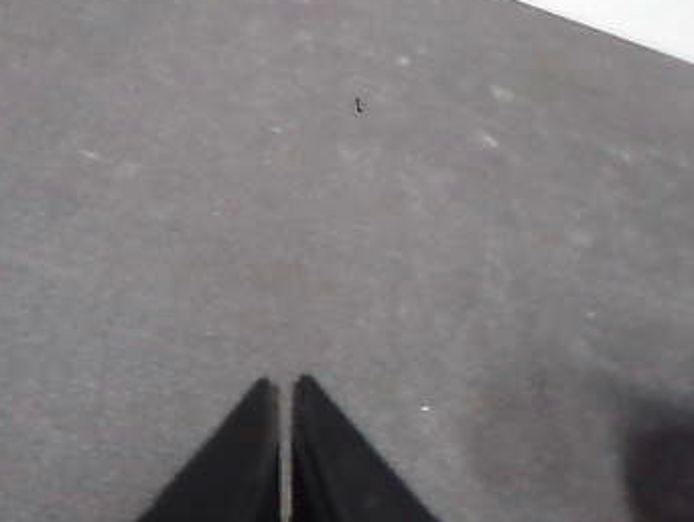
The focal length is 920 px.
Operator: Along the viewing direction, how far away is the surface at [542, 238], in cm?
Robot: Around 44.1 centimeters.
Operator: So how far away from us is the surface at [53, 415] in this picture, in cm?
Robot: Around 25.7 centimeters.
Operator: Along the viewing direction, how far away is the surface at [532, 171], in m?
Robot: Around 0.494 meters.
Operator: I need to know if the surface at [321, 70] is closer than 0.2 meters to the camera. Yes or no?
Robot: No.
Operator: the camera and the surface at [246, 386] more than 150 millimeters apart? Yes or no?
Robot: Yes.
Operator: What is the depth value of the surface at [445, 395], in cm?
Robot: Around 32.7 centimeters.
